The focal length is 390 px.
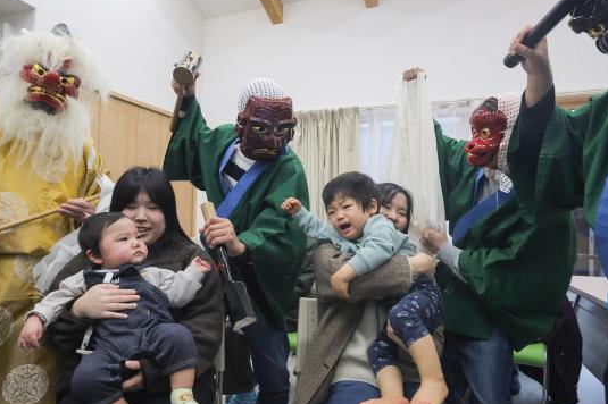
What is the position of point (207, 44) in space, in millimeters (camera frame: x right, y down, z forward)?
(-1194, -1939, 4888)

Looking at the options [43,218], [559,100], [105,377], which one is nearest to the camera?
[105,377]

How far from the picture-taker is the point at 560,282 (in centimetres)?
128

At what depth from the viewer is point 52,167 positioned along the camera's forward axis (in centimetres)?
152

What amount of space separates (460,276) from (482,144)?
0.48 m

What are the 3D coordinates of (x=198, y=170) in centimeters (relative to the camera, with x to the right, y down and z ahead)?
(-49, -14, 182)

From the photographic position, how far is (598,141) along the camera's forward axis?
0.94m

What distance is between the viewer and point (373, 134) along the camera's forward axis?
161 inches

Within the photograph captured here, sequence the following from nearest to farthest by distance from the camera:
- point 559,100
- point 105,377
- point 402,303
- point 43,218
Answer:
point 105,377, point 402,303, point 43,218, point 559,100

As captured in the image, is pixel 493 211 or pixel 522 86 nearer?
pixel 493 211

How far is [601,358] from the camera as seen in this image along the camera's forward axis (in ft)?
7.79

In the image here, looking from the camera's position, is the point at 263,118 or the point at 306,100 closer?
the point at 263,118

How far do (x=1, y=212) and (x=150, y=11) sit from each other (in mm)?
3286

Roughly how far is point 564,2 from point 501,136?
0.63 m

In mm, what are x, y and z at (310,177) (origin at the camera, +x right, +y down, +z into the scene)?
(72, -258, 4180)

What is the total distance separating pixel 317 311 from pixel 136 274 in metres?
0.62

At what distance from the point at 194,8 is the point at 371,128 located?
2608 mm

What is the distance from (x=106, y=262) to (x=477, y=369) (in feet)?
4.35

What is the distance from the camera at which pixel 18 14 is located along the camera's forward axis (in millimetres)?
2897

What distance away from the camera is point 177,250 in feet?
4.59

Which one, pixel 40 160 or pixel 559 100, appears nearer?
pixel 40 160

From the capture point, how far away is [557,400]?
239 cm

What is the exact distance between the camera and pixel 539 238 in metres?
1.25
